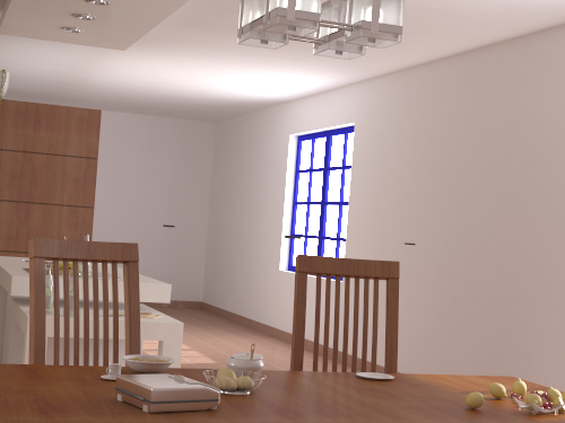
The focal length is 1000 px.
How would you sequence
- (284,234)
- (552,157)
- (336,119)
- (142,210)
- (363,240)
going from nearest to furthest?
(552,157), (363,240), (336,119), (284,234), (142,210)

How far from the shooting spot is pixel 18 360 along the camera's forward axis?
5481 millimetres

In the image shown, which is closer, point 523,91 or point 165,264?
point 523,91

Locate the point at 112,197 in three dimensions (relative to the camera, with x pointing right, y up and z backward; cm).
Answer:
(-219, 17, -1296)

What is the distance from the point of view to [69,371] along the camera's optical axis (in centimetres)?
250

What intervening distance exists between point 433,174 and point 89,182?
2.79m

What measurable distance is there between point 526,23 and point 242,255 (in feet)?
20.6

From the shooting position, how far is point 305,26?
2.20m

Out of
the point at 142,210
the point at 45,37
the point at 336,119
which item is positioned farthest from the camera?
the point at 142,210

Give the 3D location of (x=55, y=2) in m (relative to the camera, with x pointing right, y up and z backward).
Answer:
(-1.32, 1.22, -5.90)

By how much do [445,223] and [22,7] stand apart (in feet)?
10.7

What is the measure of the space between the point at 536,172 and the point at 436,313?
4.94 feet

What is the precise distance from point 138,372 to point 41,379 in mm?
292

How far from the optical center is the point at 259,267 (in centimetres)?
1119

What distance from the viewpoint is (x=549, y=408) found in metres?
2.38

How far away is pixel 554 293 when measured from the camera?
5917 millimetres

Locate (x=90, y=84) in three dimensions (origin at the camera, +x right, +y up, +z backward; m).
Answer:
(-1.99, 1.32, -10.46)

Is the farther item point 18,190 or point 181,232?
point 181,232

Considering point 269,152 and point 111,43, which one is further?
point 269,152

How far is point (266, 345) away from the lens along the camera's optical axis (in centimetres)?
970

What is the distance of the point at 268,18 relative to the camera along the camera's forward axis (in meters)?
2.24

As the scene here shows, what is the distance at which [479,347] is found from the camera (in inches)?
262

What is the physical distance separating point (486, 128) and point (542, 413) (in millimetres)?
4605
